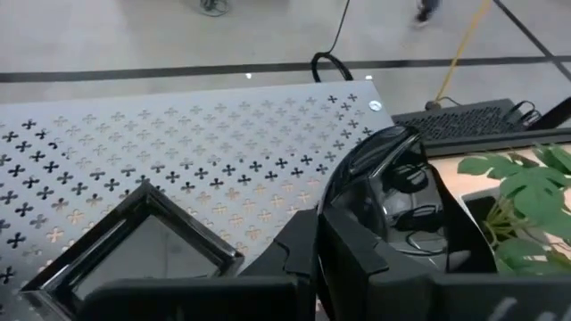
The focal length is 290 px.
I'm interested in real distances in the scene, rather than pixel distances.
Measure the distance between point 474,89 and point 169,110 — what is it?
6.787 ft

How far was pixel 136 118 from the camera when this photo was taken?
0.182 metres

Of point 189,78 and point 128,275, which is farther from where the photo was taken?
point 189,78

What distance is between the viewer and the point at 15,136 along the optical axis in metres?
0.165

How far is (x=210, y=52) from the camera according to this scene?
5.359 feet

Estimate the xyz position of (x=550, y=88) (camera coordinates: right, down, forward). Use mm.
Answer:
(1743, -494, 1893)

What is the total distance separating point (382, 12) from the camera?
2.112 meters

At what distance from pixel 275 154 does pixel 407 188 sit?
82 mm

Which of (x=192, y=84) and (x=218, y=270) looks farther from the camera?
(x=192, y=84)

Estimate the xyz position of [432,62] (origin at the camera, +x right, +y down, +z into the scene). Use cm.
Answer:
(93.9, -65.4, 186.5)

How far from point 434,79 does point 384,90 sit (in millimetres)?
378

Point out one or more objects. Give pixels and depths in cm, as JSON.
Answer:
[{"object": "perforated sheet", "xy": [178, 152], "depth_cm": 17.3}, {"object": "glossy round plate", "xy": [402, 201], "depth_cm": 12.6}, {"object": "square plate", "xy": [134, 250], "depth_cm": 13.8}]

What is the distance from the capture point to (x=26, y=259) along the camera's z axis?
0.438 ft

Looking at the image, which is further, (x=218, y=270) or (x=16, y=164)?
(x=16, y=164)

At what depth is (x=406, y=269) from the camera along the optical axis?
0.197ft

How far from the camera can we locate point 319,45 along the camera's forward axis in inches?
70.73

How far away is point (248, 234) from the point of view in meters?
0.150

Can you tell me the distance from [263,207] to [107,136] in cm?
10.4
